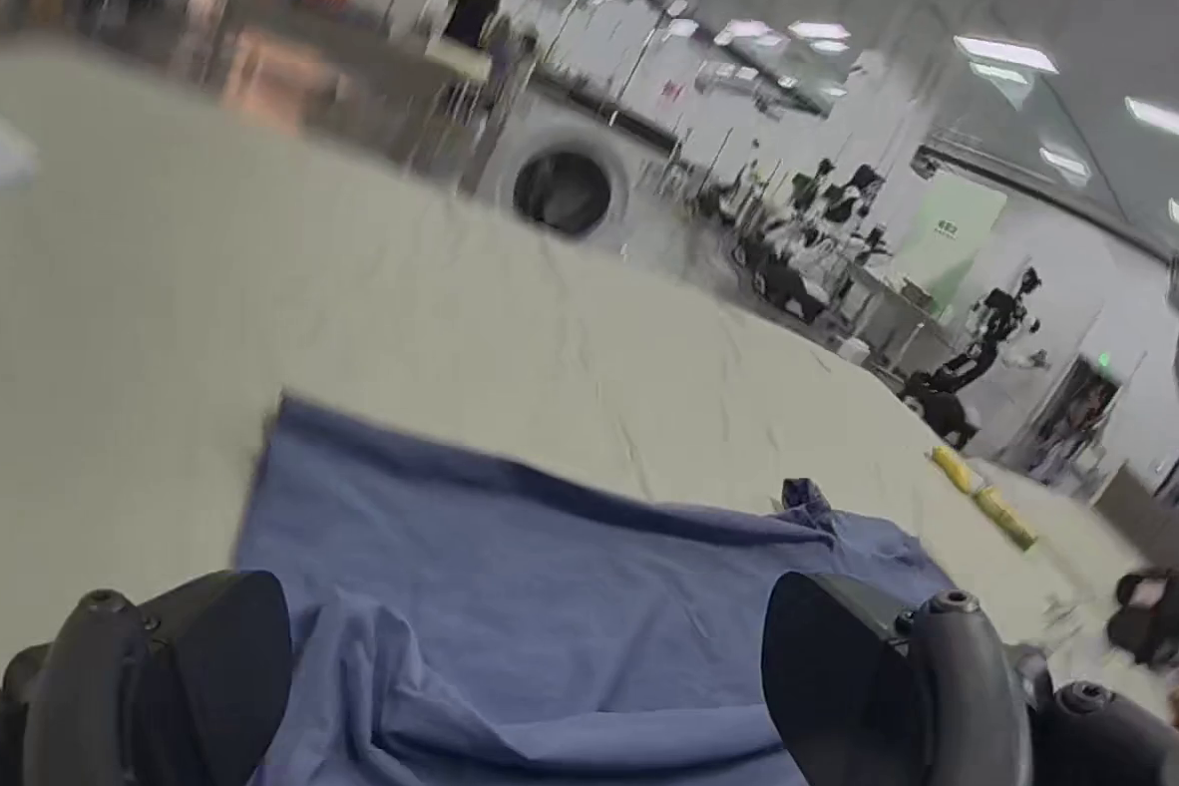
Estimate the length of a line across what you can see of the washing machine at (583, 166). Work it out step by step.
True size ~ 52.5 cm
Edge pixels: (502, 124), (633, 193)
Apparent size = sqrt((633 - 502)**2 + (193 - 124)**2) = 148 px
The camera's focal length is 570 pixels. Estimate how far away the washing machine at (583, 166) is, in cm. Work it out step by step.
Depth = focal length * true size / apparent size = 570 * 52.5 / 148 = 202.2 cm
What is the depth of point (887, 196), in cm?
659.2
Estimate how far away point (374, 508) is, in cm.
30.1
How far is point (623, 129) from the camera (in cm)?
187.5
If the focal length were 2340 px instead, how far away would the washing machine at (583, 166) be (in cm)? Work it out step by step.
Depth = focal length * true size / apparent size = 2340 * 52.5 / 148 = 830.1 cm
